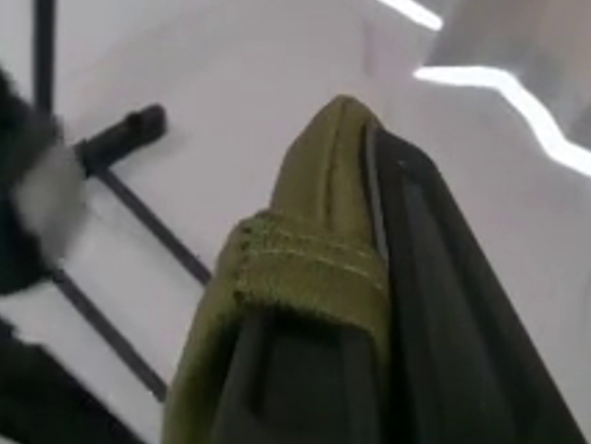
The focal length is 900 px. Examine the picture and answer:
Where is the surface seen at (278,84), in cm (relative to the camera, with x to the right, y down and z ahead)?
(-2.6, -21.4, 138.5)

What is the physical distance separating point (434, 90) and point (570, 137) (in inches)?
9.00

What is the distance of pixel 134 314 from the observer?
1103 millimetres

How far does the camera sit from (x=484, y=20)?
140.2cm

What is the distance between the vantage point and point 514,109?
4.842 feet

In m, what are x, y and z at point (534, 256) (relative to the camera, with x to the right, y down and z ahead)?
(0.345, 0.049, 1.310)

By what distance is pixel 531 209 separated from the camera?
1359 millimetres

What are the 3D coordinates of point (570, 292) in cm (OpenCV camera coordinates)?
(39.0, 9.9, 128.8)

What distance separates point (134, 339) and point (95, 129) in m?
0.330

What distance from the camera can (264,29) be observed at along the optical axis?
144.9 centimetres

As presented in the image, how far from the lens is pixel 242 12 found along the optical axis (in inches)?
57.42

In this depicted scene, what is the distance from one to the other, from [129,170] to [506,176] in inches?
22.71

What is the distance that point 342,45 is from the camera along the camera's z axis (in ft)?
4.824

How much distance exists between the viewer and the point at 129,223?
1172 mm

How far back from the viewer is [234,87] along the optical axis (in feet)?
4.455
